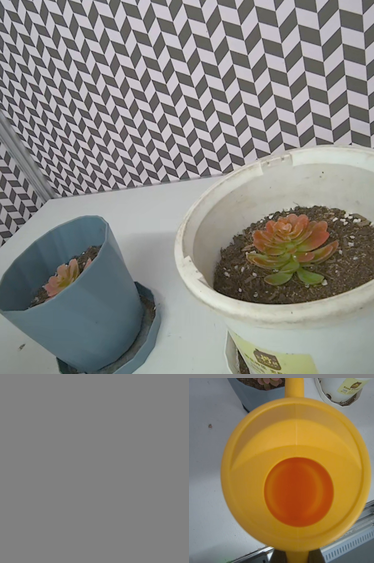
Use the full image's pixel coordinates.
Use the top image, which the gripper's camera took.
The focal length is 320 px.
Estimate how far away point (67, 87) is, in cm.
65.0
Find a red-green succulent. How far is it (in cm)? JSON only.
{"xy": [289, 251], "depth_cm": 24.0}
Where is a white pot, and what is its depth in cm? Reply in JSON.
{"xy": [315, 334], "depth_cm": 17.4}
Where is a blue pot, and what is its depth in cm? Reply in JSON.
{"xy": [83, 309], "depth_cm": 29.9}
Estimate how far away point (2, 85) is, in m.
0.735
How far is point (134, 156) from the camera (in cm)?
67.7
